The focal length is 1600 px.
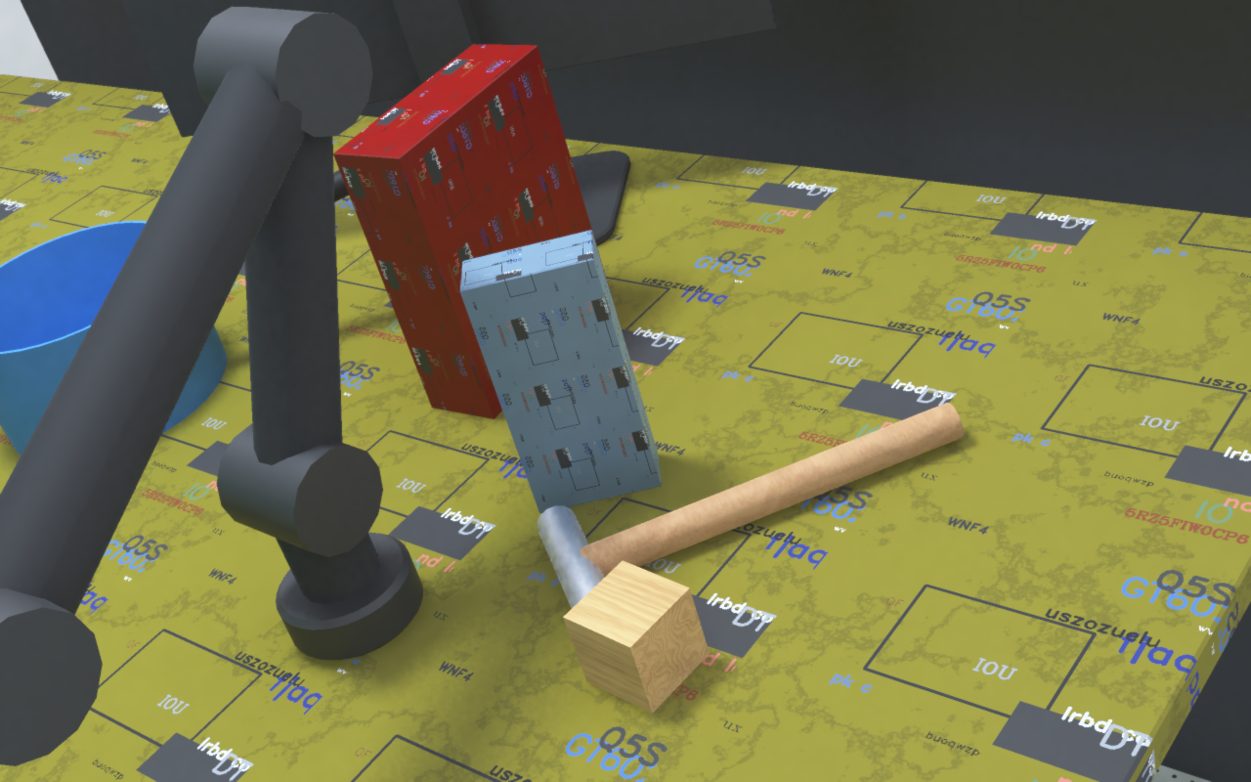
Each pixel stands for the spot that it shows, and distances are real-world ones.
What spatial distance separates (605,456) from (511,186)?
238 mm

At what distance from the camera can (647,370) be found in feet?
3.976

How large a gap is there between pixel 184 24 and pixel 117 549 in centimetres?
48.5

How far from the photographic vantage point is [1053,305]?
115.1 centimetres

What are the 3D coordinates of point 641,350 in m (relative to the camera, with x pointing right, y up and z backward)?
(0.013, 0.031, -1.237)

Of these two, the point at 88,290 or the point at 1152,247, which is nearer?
the point at 1152,247

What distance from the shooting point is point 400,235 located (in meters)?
1.134

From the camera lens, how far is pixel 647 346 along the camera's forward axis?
4.068 feet

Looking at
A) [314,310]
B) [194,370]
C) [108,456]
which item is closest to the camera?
[108,456]

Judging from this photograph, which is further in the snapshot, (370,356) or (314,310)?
(370,356)

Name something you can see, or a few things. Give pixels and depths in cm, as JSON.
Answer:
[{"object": "box", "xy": [460, 201], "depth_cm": 114.3}, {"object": "hammer", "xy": [737, 501], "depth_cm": 102.1}]

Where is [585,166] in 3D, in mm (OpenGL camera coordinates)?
(-37, 211, -1502)

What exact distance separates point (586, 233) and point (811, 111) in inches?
20.82

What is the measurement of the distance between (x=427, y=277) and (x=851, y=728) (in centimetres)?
46.5

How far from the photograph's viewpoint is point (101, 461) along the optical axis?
2.442 feet

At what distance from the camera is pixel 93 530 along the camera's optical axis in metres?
0.734

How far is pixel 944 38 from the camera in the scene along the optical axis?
1347mm

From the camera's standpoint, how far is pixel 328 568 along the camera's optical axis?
39.49 inches
